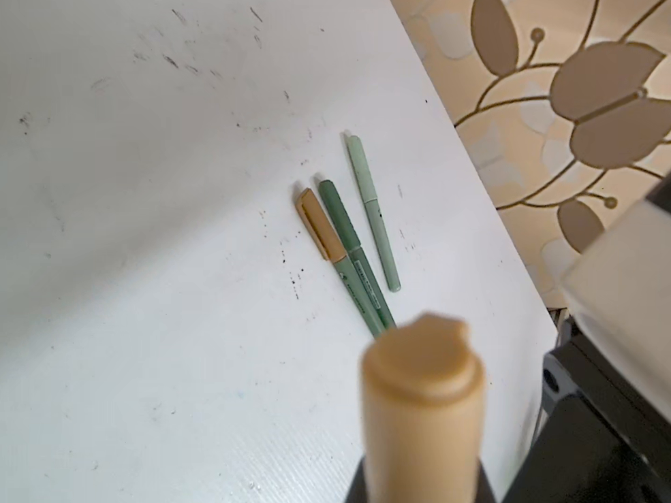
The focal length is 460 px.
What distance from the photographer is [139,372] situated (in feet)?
0.889

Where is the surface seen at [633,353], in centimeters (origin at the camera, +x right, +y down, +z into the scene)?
(4.5, 1.4, 6.2)

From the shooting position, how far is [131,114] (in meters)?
0.300

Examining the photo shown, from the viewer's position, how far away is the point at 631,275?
2.59 inches

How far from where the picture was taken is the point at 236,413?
0.298 meters

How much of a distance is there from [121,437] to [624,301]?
25.6 centimetres

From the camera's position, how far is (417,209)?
47.1 centimetres

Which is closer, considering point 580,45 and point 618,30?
point 618,30

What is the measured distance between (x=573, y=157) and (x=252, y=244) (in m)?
0.457

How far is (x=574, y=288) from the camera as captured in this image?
7.1 centimetres

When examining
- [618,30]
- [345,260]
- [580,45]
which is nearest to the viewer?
[345,260]

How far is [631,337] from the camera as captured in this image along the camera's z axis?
6.2 cm

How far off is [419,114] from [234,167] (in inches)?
10.41

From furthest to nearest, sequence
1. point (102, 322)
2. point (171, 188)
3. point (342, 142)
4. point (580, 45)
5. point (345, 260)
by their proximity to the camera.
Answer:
1. point (580, 45)
2. point (342, 142)
3. point (345, 260)
4. point (171, 188)
5. point (102, 322)

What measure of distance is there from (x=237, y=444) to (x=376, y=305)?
0.471ft

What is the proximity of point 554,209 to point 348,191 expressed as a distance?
0.369m

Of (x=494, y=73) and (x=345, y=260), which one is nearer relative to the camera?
(x=345, y=260)

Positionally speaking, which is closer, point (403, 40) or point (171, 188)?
point (171, 188)

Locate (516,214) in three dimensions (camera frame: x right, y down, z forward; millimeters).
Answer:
(276, -52, 653)

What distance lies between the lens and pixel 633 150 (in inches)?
20.35

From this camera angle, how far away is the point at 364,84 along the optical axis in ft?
1.518

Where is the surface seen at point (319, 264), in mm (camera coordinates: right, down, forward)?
(-9, 9, 367)

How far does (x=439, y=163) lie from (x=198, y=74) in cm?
28.5
